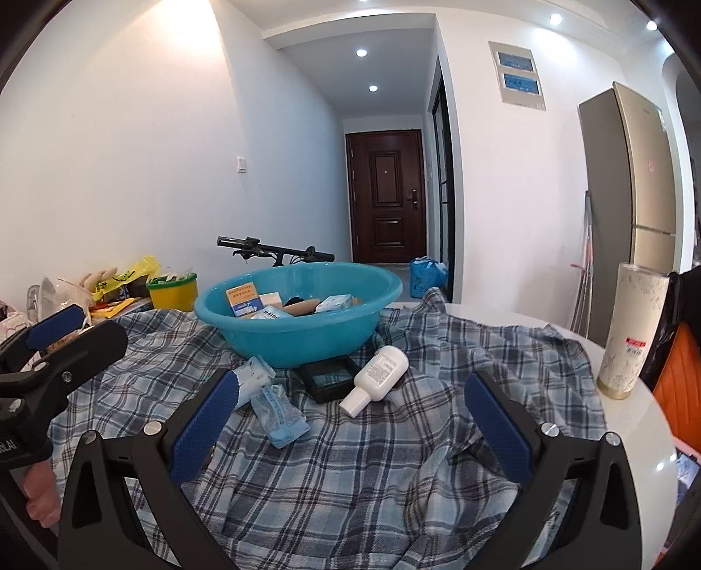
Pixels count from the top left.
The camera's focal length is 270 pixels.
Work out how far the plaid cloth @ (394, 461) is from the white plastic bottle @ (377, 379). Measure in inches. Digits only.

3.5

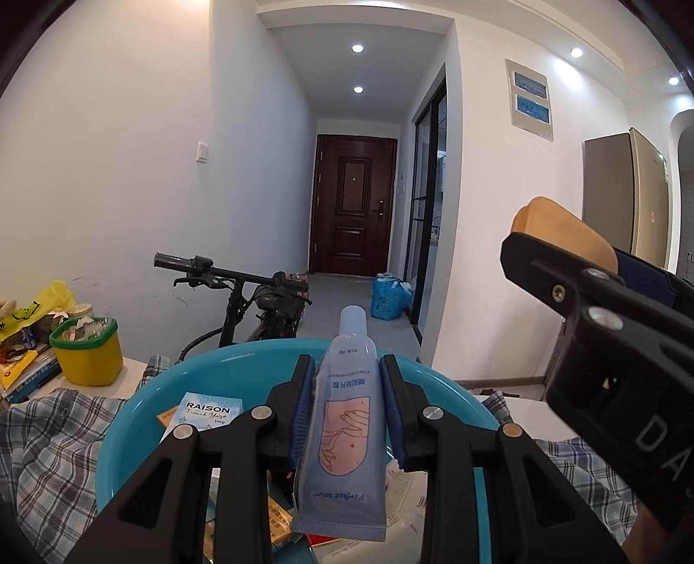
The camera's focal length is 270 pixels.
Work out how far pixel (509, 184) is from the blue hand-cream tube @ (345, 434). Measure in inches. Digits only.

61.0

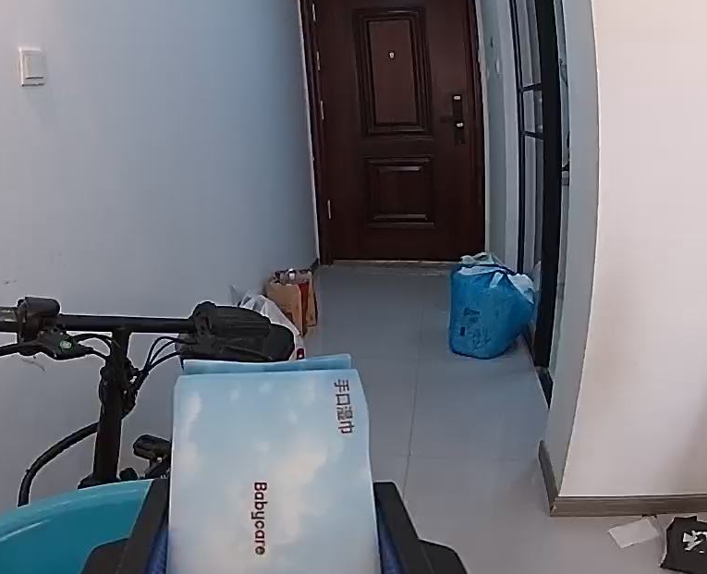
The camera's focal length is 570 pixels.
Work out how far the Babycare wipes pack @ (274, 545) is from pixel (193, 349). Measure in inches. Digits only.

27.9

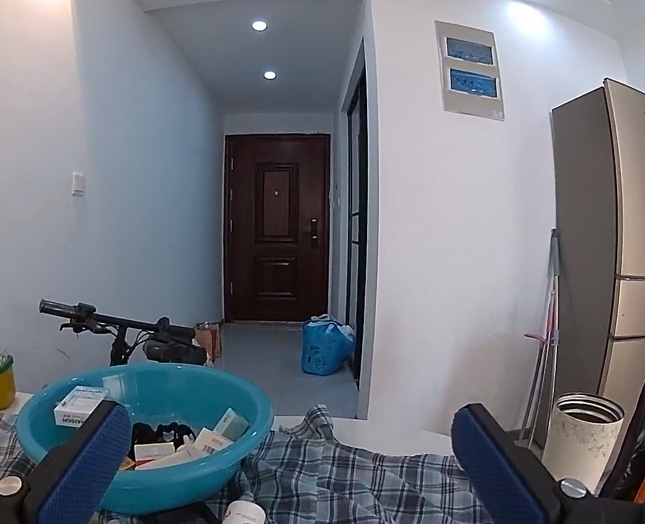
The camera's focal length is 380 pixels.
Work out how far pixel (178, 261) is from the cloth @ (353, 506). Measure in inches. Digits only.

104.1

